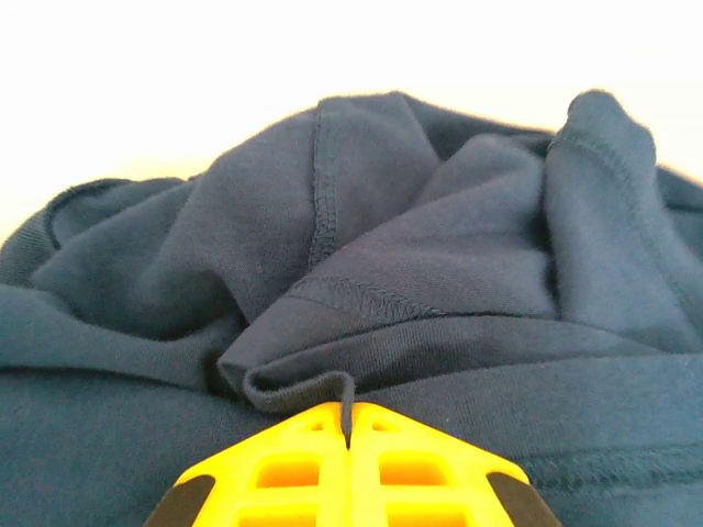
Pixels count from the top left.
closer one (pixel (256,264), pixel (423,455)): Pixel (423,455).
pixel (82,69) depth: 14 centimetres.
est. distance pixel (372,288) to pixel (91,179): 10 centimetres.
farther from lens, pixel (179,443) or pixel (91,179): Pixel (91,179).
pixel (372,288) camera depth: 10 centimetres.
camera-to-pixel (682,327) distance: 12 centimetres.
